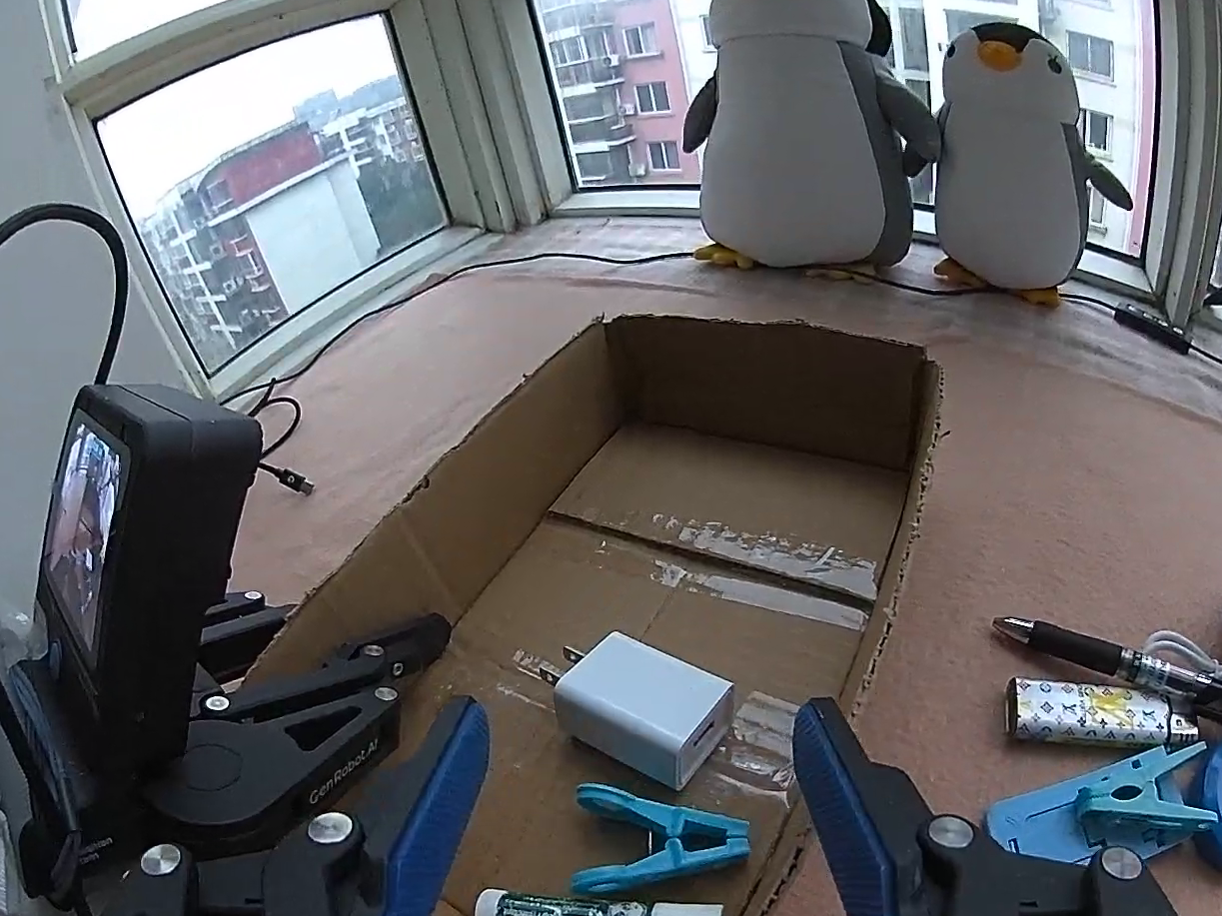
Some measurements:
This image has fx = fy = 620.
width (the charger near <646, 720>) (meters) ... 0.053
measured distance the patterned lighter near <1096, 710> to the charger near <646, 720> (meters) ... 0.155
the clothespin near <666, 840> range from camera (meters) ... 0.160
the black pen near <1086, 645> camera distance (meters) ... 0.180
